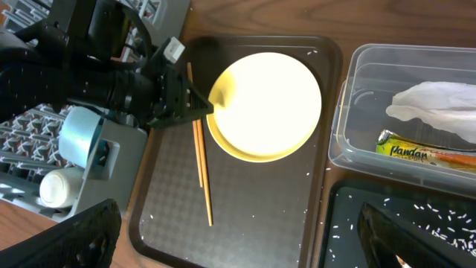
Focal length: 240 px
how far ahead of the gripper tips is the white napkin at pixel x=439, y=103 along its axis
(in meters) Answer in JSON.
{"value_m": 0.216}
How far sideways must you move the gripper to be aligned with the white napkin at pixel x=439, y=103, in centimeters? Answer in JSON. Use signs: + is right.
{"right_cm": 25.1}
